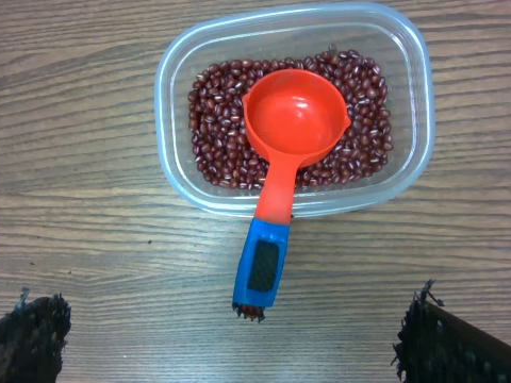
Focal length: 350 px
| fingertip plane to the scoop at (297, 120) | 15.8 cm |
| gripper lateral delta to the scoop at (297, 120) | Right 3.8 cm |
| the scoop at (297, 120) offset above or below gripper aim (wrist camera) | Up 1.7 cm |
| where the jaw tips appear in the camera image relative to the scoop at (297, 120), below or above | Below |
